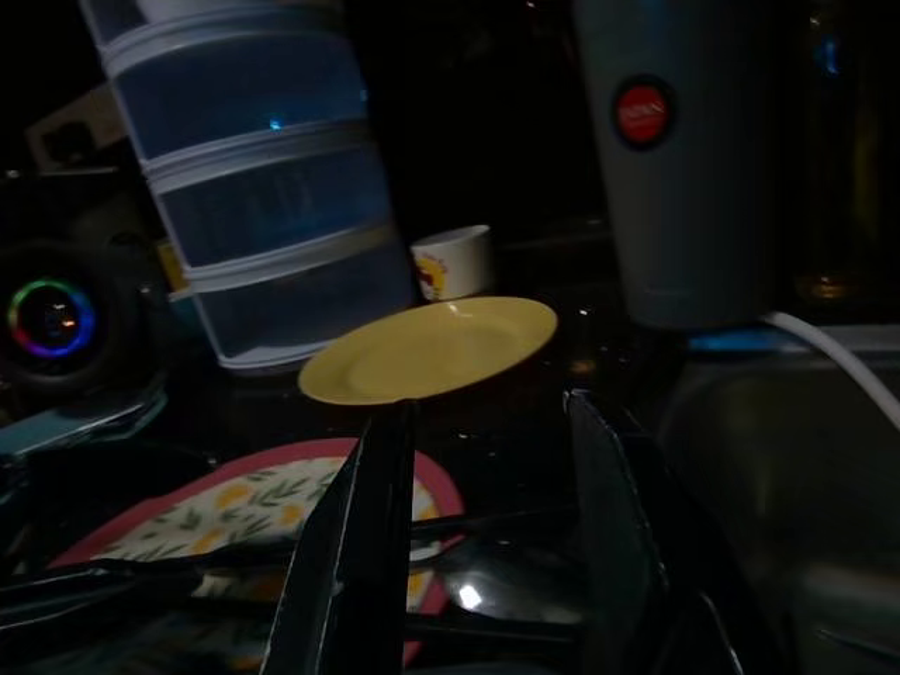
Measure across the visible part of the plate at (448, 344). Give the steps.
True size ≈ 21.3 cm
Opposite edges: (300, 385), (556, 316)
Apparent size = √((556 - 300)² + (385 - 316)²) = 265 px
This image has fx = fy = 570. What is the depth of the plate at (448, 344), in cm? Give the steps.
Depth = focal length · true size / apparent size = 570 · 21.3 / 265 = 45.8 cm
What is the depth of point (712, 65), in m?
0.348
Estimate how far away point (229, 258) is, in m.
0.558
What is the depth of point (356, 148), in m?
0.555
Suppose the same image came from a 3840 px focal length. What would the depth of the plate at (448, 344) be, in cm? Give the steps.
Depth = focal length · true size / apparent size = 3840 · 21.3 / 265 = 308.6 cm
